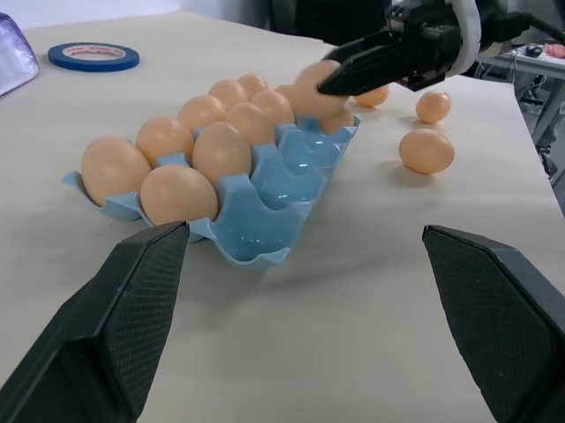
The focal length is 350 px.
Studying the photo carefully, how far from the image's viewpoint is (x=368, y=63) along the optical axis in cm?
23.0

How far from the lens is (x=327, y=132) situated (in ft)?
0.877

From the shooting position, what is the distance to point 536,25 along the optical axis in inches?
8.86

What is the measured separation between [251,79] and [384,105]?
0.196 metres

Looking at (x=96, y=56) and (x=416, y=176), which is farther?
(x=96, y=56)

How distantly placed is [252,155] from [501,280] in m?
0.153

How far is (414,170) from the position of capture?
0.881 feet

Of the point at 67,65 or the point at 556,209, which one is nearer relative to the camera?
the point at 556,209

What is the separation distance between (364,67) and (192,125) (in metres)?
0.120

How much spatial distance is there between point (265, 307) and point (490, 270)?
96 millimetres

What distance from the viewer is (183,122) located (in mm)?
220

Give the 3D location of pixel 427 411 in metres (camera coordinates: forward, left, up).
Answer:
(0.107, -0.046, -0.062)

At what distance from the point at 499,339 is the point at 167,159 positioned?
16.2cm

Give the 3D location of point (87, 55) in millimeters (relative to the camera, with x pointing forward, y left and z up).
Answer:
(419, 237, 195)

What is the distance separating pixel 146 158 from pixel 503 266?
0.168 m

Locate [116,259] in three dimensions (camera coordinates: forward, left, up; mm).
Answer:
(71, 34, -10)

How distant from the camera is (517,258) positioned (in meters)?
0.070

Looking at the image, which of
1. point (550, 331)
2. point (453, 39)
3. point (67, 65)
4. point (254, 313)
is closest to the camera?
point (550, 331)

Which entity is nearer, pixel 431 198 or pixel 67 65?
pixel 431 198

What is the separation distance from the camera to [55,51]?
0.396 meters

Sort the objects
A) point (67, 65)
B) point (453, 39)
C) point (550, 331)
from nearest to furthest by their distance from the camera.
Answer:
point (550, 331)
point (453, 39)
point (67, 65)

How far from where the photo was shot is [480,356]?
0.246 feet

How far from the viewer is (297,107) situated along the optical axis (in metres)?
0.259
